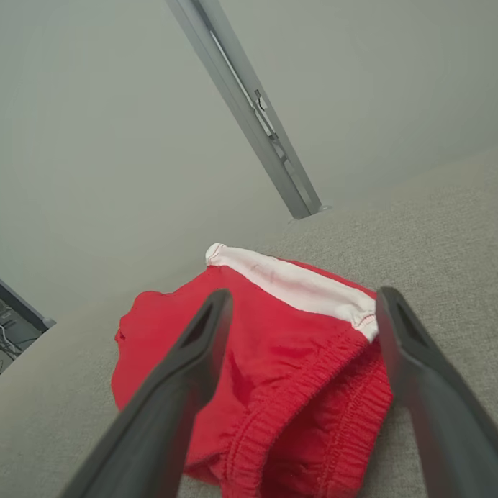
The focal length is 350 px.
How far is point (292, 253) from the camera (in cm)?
35.3
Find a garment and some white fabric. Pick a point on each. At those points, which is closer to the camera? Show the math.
Garment: at (288, 423), depth ~ 13.7 cm
White fabric: at (314, 293), depth ~ 22.6 cm
Depths: 13.7 < 22.6
Closer: garment
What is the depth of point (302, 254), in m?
0.339
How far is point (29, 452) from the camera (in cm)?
31.0
